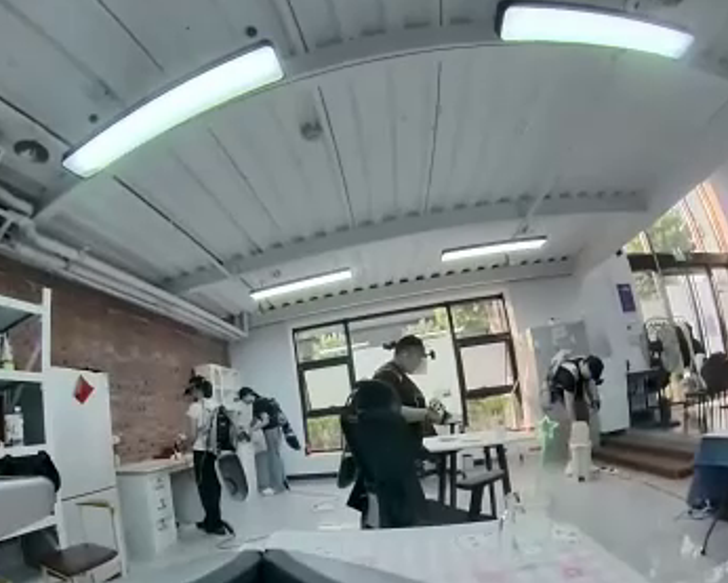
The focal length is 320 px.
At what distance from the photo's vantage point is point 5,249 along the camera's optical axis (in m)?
1.47

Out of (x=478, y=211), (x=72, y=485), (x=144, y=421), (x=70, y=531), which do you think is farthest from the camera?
(x=478, y=211)

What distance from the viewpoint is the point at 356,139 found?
247.5cm

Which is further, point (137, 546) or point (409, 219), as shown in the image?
point (409, 219)

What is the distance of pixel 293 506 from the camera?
9.962 ft

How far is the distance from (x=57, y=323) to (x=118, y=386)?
91.3cm

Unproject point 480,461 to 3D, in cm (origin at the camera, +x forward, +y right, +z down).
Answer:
(427.8, 182.7, 231.8)

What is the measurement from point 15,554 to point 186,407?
2.75 meters

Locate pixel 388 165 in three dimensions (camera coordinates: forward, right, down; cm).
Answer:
(281.1, 22.7, -105.5)

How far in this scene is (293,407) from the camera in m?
4.58

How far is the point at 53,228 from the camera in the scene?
203.0 cm

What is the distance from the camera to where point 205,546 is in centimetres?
186.1

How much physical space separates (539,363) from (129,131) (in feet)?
16.61

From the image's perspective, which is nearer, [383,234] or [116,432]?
[116,432]

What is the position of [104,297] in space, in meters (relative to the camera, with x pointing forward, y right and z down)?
(2.600, -2.597, -0.101)

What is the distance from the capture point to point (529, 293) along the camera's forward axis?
5.05m

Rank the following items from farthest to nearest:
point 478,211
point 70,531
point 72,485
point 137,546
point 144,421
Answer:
1. point 478,211
2. point 144,421
3. point 137,546
4. point 72,485
5. point 70,531

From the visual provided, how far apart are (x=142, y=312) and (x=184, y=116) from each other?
105.44 inches

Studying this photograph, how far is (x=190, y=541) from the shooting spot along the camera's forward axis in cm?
193.2

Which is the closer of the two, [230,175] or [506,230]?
[230,175]

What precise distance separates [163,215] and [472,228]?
3.10 m

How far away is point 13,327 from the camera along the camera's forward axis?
4.749ft

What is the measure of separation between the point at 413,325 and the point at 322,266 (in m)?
1.71
